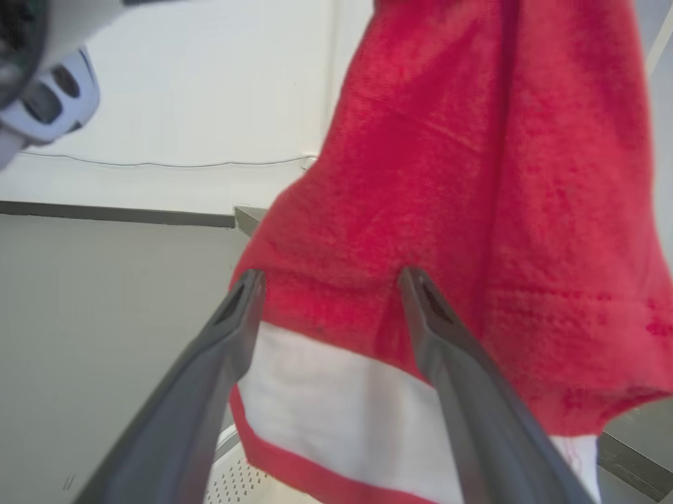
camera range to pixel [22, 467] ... 46.2cm.
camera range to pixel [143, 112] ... 89.3cm.
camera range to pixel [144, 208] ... 105.8cm.
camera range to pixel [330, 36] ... 82.2cm.
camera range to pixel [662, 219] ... 71.8cm.
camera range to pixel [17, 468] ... 45.8cm.
